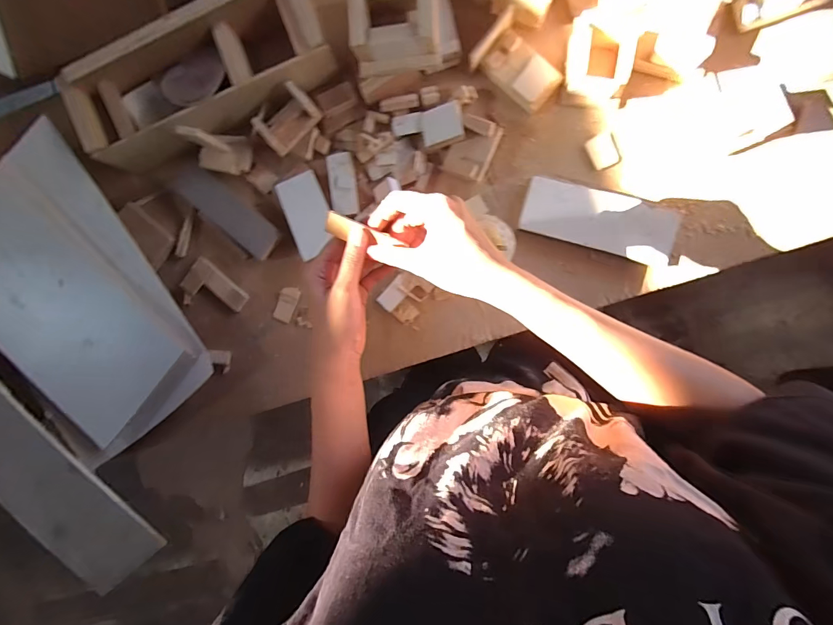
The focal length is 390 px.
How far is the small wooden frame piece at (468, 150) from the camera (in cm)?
50.7
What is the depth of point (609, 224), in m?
0.494
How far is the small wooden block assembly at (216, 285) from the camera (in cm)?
56.1
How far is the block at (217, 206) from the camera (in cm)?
53.6
